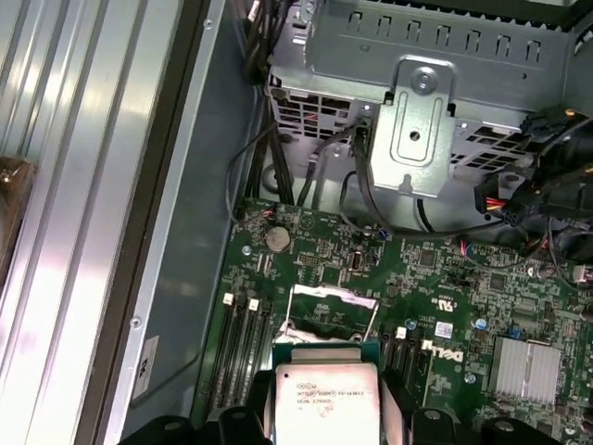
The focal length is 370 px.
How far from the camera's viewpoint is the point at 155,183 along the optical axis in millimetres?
160

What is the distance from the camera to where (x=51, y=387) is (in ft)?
1.08

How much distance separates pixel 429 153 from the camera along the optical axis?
0.737 feet

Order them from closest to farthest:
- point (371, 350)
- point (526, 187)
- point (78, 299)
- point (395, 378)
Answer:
point (395, 378) < point (371, 350) < point (526, 187) < point (78, 299)

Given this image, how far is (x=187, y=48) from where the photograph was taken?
166 mm

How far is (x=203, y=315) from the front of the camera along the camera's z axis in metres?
0.28

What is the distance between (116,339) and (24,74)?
13.62 inches

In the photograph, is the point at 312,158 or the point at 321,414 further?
the point at 312,158

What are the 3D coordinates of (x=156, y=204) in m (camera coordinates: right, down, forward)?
(-0.060, -0.010, 0.159)

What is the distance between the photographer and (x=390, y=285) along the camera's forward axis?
0.30 m

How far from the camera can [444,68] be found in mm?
229

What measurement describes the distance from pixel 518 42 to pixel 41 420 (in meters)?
0.48

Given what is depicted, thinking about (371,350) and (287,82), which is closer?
(371,350)

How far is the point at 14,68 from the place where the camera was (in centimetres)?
36.1

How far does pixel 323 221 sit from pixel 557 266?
187 mm

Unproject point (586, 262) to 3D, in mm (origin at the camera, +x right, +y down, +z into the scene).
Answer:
(235, 28, 292)

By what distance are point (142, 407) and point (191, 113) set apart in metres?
0.16
